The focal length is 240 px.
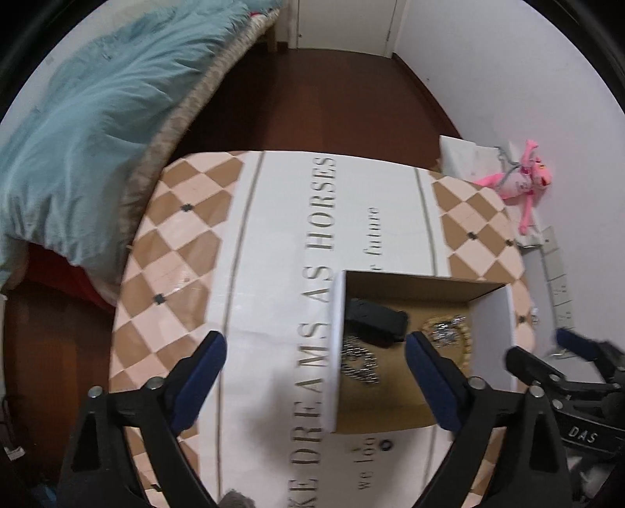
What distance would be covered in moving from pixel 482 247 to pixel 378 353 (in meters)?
0.212

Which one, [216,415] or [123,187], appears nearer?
[216,415]

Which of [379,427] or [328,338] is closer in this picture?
[379,427]

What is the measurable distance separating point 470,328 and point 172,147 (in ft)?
1.892

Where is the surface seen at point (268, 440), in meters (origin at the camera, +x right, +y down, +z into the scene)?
(-0.043, 0.166, 0.182)

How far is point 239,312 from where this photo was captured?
22.7 cm

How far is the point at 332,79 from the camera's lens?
1.204 m

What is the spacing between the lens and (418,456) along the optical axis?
177mm

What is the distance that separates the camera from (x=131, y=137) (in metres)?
0.249

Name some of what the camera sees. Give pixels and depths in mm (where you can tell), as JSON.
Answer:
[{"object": "black strap", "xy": [374, 317], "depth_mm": 179}, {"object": "teal blanket", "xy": [78, 117]}, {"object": "pink plush toy", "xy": [519, 183]}, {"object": "checked tablecloth", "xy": [273, 254], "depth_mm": 252}, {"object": "silver chain", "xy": [361, 359]}, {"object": "open cardboard box", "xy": [492, 324], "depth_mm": 193}]

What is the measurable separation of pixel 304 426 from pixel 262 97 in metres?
1.433

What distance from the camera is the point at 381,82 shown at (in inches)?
49.38

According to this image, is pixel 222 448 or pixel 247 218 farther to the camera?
pixel 247 218

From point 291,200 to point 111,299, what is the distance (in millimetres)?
354

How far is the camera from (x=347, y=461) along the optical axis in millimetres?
177

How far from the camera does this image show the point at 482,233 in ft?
0.930

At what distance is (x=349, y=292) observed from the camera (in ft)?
0.701

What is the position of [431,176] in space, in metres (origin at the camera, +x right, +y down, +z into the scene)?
(0.177, -0.134, 0.313)
